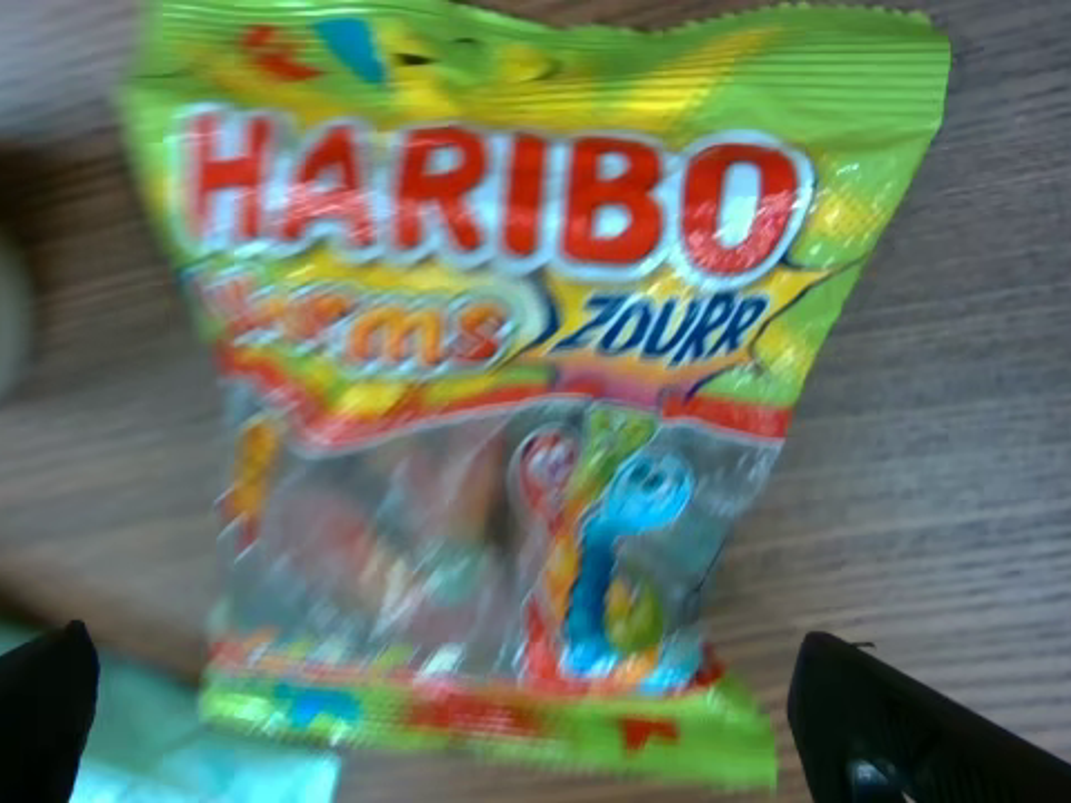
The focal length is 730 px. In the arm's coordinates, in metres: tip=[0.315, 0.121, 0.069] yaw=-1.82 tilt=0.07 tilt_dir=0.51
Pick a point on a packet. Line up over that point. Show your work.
Packet: at (520, 226)
Going straight down, the gripper lands at: (456, 475)
Error right in the picture ≈ 0.010 m
Error up in the picture ≈ 0.050 m
Picture right, in the arm's axes = (cos(yaw), sin(yaw)) = (cos(-1.82), sin(-1.82)) = (-0.247, -0.969)
Picture up, in the arm's axes = (-sin(yaw), cos(yaw)) = (0.969, -0.247)
Move = error right × picture right + error up × picture up = 0.010 × (-0.247, -0.969) + 0.050 × (0.969, -0.247) = (0.046, -0.022) m
New position = tip + move = (0.315, 0.121) + (0.046, -0.022) = (0.361, 0.099) m
Length of the move = √(0.046² + (-0.022)²) = 0.051 m
Lined up to begin with (within 0.02 m)? 0.051 ≥ 0.02, so no
